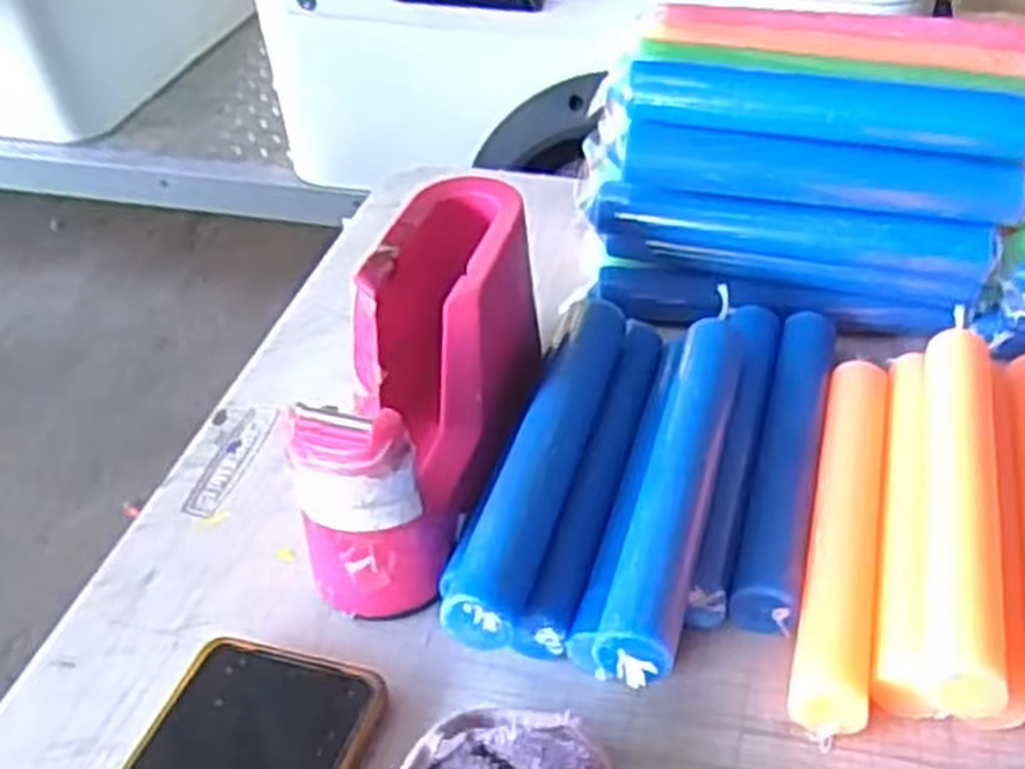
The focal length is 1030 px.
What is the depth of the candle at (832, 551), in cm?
44.9
